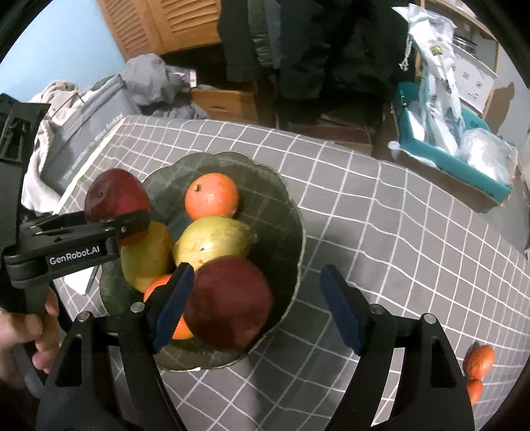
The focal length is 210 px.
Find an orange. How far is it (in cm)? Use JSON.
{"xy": [212, 195], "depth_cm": 20.8}
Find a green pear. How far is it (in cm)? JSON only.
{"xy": [212, 237], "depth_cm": 17.1}
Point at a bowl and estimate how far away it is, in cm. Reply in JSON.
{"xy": [267, 208], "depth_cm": 23.8}
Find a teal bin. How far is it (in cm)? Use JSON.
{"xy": [407, 93], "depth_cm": 34.0}
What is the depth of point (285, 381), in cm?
13.2
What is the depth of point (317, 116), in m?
0.67
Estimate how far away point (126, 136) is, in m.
0.38
